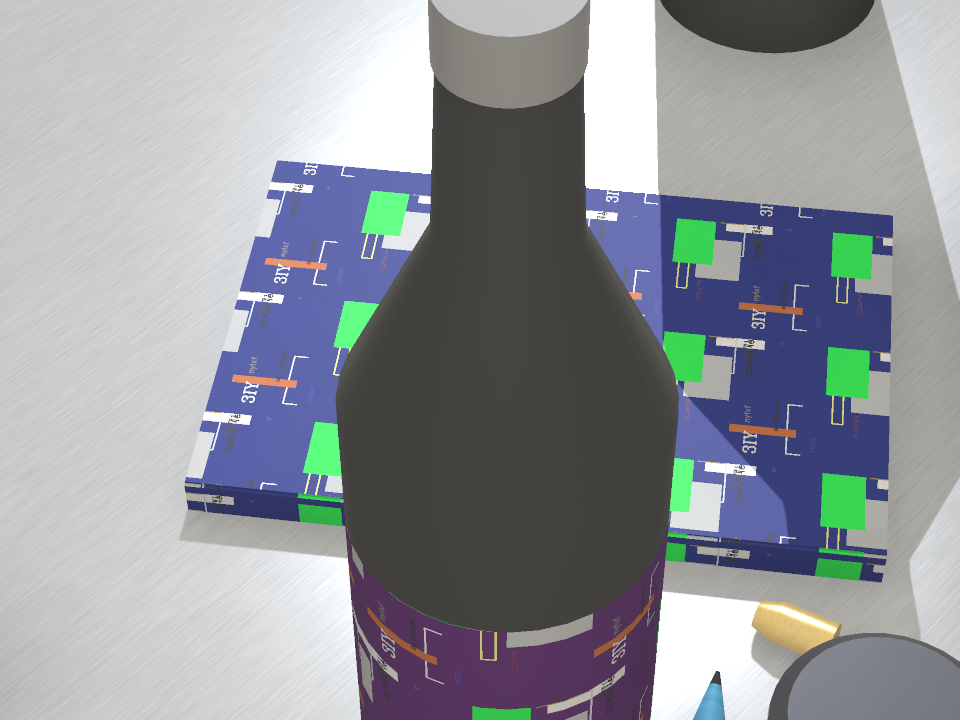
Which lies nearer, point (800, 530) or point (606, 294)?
point (606, 294)

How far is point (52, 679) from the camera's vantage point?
666mm

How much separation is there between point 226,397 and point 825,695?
280mm

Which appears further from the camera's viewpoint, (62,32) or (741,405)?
(62,32)

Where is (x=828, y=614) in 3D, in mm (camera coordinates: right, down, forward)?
(106, 78, 680)

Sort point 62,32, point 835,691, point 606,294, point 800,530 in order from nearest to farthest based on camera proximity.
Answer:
point 606,294 → point 835,691 → point 800,530 → point 62,32

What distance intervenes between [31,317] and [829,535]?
0.282 meters

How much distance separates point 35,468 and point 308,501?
0.307 ft

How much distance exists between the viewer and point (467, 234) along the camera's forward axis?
0.437 m

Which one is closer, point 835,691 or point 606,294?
point 606,294

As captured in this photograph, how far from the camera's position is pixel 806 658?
1.676ft

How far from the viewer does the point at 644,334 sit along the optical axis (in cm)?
47.8

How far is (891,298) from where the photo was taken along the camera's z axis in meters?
0.750

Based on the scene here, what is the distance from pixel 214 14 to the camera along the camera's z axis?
0.873 meters

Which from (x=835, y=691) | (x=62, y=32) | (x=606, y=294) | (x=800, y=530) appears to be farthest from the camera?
(x=62, y=32)

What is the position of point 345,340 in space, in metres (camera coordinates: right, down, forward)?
(-0.045, -0.006, 0.739)

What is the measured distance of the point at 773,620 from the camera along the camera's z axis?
66.5 cm

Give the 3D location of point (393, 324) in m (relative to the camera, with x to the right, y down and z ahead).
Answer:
(-0.018, -0.007, 0.466)

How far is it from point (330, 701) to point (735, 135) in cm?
28.3

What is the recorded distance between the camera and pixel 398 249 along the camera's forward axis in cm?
76.7

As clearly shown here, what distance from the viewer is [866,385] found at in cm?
72.4

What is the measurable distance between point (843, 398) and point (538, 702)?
0.239 meters

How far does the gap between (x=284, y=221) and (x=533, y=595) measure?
0.318 metres
